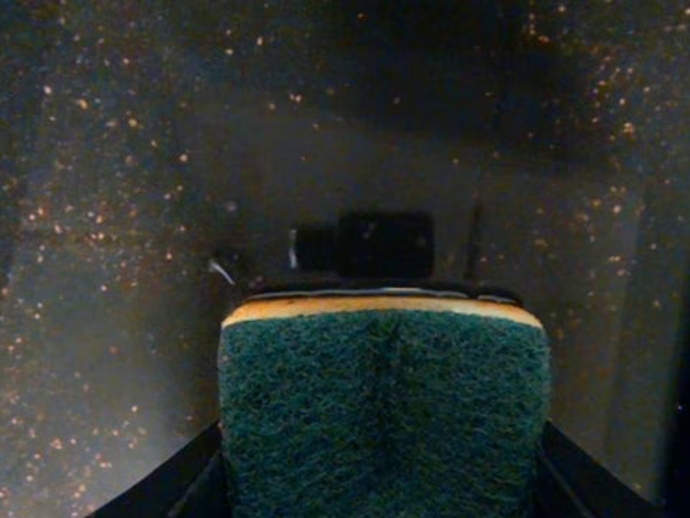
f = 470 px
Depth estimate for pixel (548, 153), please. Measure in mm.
103 mm
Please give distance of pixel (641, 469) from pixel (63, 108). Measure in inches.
6.0 in
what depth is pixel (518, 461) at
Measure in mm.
72 mm
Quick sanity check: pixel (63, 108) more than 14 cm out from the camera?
no
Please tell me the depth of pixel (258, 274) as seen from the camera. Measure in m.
0.104 m
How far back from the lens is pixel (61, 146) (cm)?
10.6 cm
